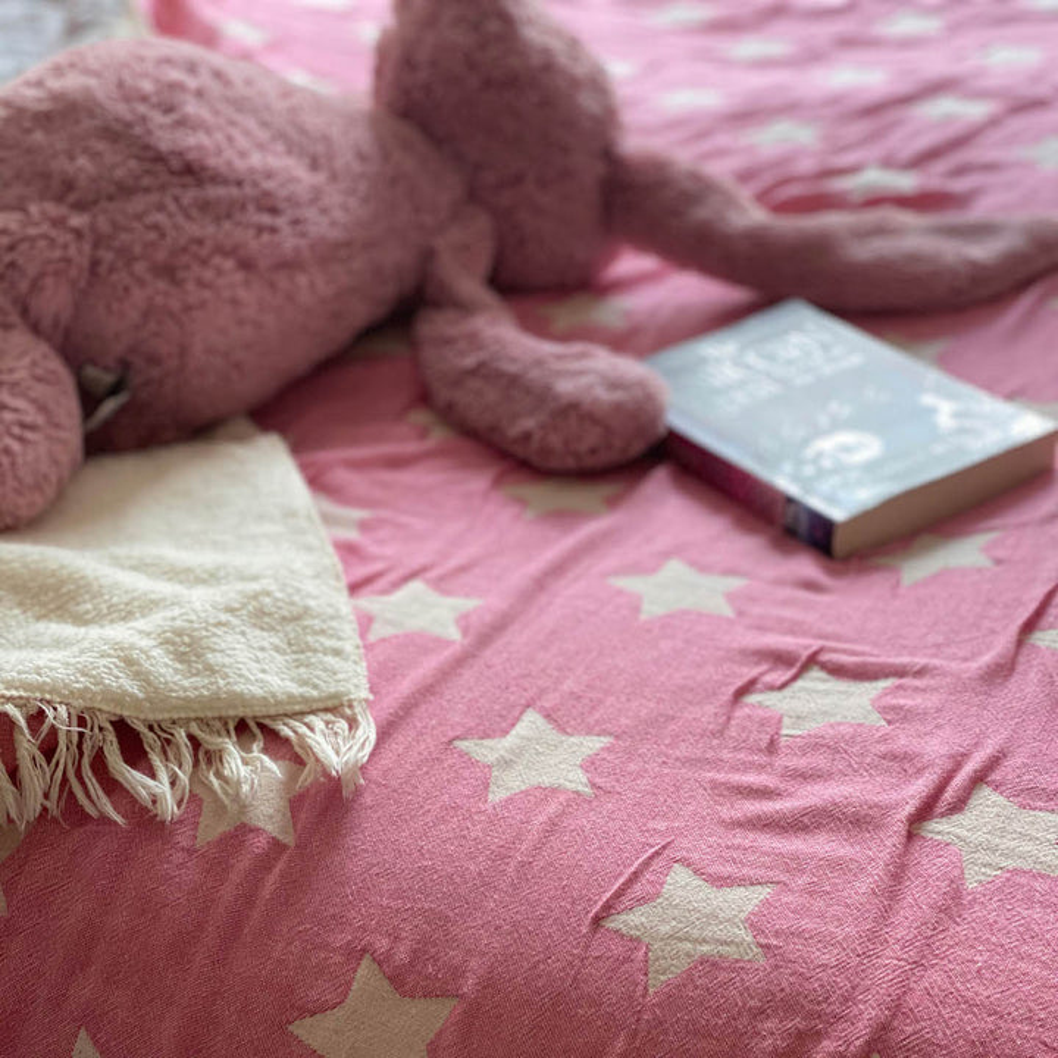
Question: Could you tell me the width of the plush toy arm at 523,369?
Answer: About 6.8 centimeters across.

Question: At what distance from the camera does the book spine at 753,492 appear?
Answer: Around 104.6 centimeters.

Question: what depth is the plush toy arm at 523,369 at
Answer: It's roughly 111.0 centimeters from the lens.

